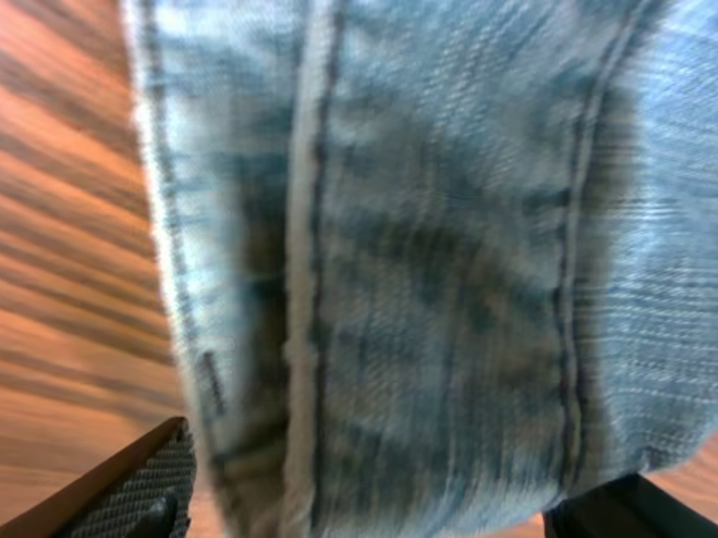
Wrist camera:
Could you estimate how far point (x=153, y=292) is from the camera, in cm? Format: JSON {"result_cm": 8.4}
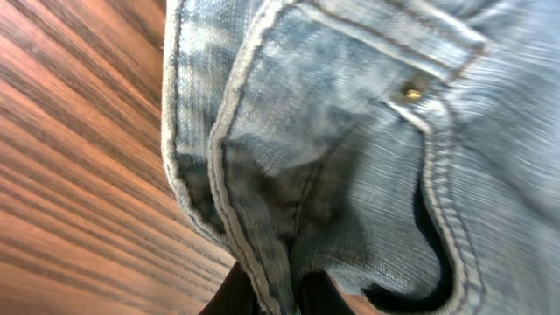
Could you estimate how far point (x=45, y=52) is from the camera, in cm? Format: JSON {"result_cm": 6.4}
